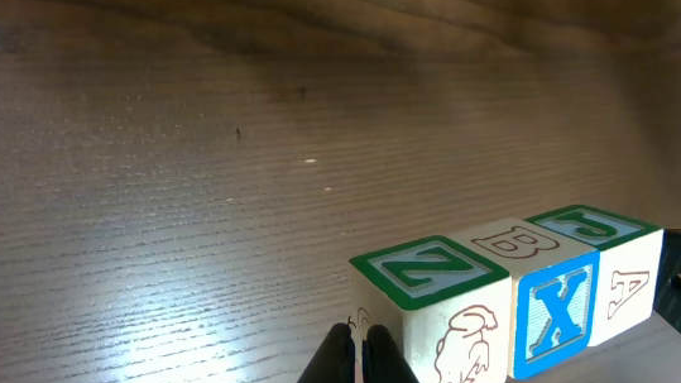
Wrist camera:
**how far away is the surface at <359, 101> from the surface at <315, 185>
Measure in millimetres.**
around 50mm

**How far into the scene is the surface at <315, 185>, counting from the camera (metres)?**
around 0.215m

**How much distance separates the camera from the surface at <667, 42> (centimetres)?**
around 31.8cm

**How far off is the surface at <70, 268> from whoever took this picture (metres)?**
around 0.176m

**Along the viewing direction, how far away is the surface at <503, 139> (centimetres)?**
around 26.2cm

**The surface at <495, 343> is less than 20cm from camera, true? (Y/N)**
Y

